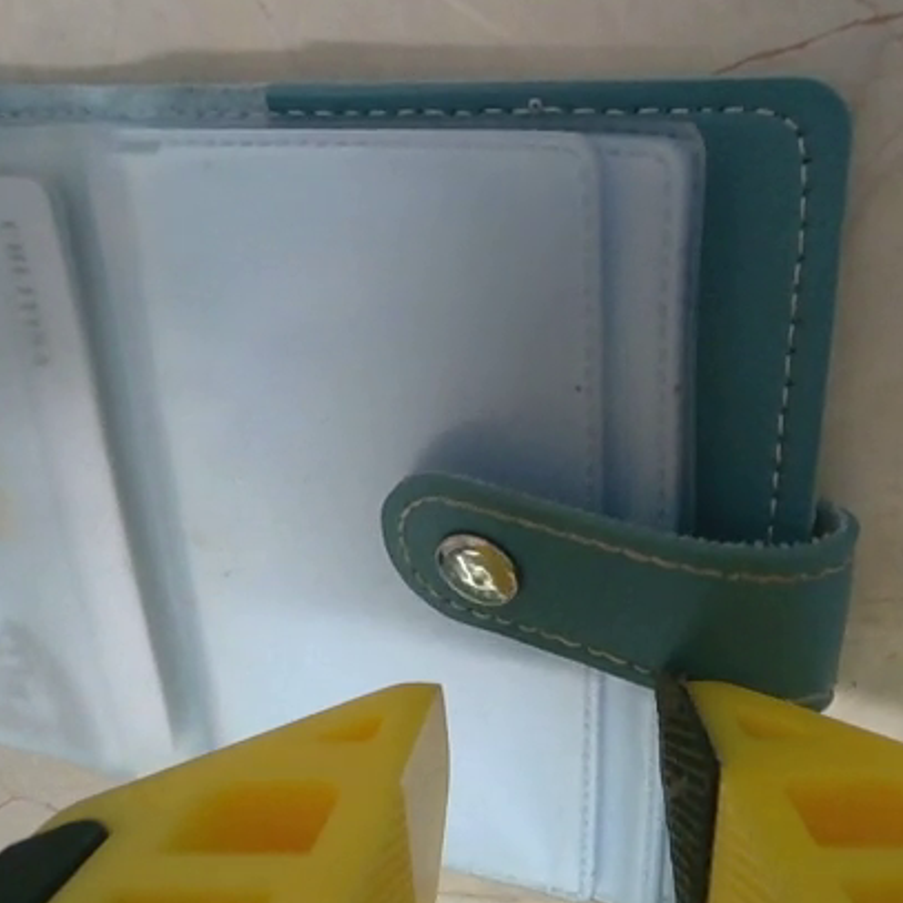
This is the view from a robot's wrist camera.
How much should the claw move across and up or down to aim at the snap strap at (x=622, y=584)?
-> right 0.6 centimetres and up 1.8 centimetres
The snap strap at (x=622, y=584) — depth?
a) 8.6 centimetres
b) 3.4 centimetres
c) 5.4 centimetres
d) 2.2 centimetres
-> a) 8.6 centimetres
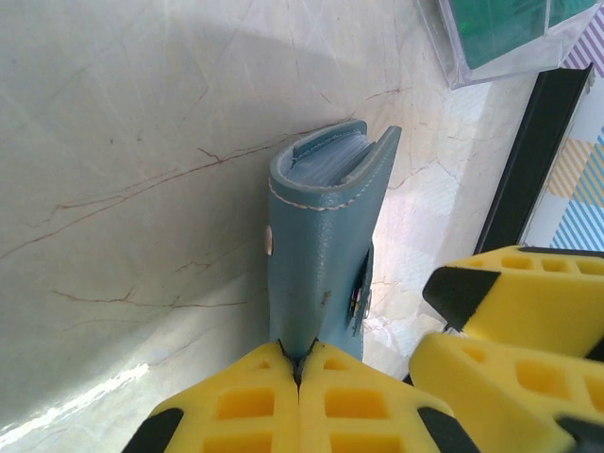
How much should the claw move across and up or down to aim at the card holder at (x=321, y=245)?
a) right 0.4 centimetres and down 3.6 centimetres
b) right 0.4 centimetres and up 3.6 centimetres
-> b) right 0.4 centimetres and up 3.6 centimetres
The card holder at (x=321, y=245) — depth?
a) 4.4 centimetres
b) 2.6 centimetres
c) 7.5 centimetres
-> c) 7.5 centimetres
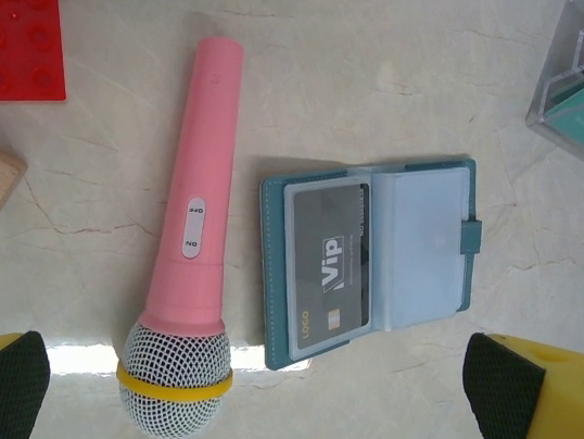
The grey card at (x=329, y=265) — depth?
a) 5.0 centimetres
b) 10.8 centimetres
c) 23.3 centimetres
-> c) 23.3 centimetres
